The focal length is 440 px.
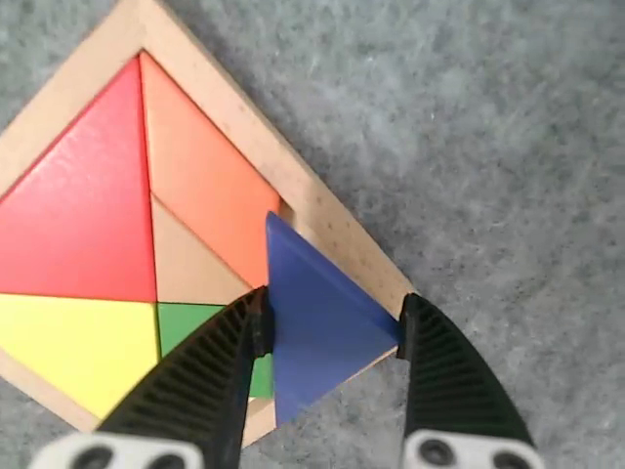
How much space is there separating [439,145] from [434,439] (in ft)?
0.259

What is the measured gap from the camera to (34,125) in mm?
112

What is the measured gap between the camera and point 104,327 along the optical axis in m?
0.136

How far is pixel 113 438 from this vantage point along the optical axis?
0.075m

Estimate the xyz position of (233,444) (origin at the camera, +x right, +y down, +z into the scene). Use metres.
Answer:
(-0.017, 0.041, 0.086)

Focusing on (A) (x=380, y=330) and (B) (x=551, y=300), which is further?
(B) (x=551, y=300)

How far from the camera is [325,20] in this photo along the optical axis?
0.367ft

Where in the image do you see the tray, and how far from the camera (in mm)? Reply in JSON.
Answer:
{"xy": [327, 240], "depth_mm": 127}

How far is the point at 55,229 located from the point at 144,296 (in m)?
0.030

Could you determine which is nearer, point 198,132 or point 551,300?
point 198,132

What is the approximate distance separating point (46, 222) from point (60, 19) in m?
0.053

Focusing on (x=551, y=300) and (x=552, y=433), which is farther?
(x=552, y=433)

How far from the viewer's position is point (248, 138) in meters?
0.115

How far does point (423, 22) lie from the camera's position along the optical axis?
112mm

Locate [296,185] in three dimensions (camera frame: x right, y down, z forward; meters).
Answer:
(-0.007, -0.014, 0.120)

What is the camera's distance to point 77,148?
0.376 feet

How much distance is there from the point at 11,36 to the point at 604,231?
0.175 metres

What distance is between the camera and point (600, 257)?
0.139 metres

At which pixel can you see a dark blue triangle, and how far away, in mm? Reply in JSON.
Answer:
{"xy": [317, 336], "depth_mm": 124}
